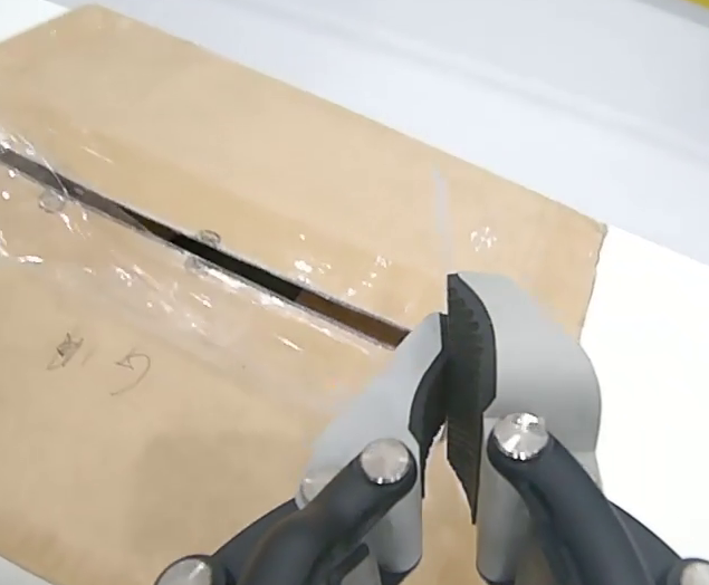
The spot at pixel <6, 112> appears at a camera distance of 0.293 m.
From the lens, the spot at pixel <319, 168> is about 0.285 m away.
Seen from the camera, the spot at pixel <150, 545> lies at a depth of 0.203 m.
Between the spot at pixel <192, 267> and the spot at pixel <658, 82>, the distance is 1.747 m.
